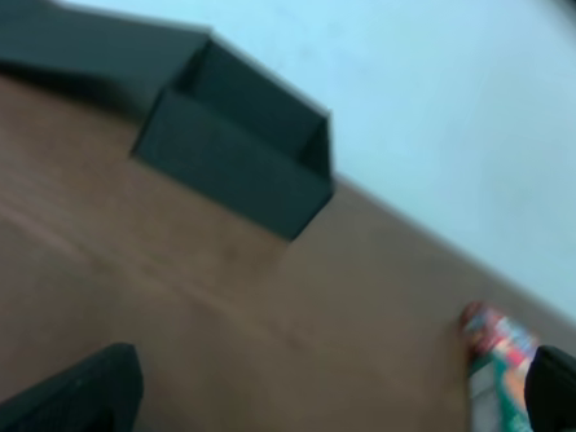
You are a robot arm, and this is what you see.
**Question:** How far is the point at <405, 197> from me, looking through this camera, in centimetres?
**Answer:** 69.1 cm.

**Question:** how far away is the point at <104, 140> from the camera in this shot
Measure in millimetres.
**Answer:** 403 mm.

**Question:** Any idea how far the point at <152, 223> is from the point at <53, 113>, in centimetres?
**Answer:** 13.5 cm.

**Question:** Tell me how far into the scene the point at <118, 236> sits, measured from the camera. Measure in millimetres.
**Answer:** 336 mm.

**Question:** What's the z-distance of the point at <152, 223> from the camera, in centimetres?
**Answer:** 36.3 cm.

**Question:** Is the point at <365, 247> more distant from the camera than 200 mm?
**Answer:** Yep.

